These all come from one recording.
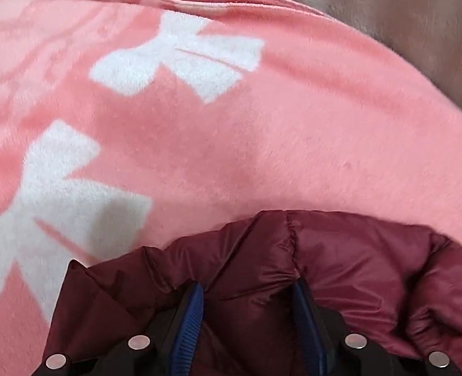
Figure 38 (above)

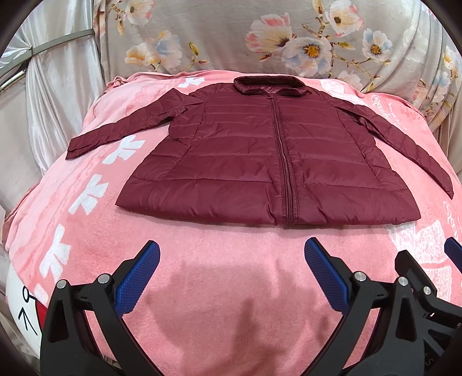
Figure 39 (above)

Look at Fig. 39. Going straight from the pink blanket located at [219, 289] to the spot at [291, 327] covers 9.0 cm.
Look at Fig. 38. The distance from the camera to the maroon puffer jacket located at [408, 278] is 11.7 cm.
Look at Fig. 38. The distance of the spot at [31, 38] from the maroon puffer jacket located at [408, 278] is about 28.7 cm.
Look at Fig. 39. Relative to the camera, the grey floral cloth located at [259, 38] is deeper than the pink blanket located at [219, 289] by 31.2 cm.
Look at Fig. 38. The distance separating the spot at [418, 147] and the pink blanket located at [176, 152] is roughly 15.1 cm.
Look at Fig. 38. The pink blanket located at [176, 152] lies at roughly 14.1 cm from the camera.
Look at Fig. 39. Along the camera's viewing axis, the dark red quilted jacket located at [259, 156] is 27.3 cm out.
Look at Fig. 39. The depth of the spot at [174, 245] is 20.5 cm.
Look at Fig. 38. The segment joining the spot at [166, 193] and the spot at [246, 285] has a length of 5.6 cm.
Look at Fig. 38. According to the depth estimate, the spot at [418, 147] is 16.0 cm from the camera.
